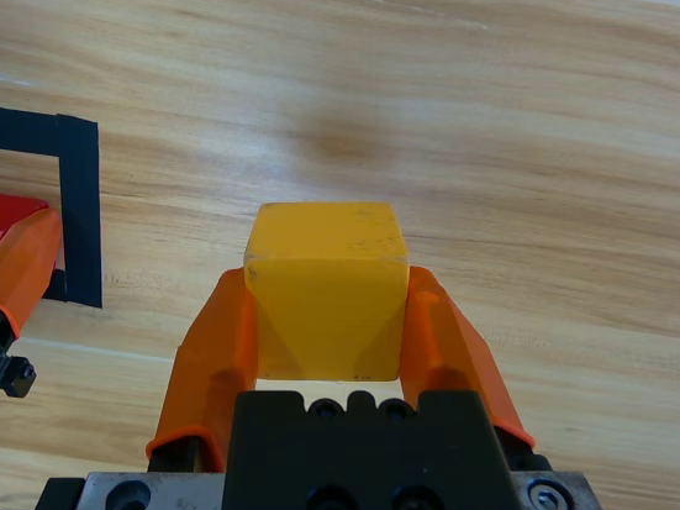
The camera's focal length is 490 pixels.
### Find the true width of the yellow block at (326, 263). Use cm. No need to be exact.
4 cm

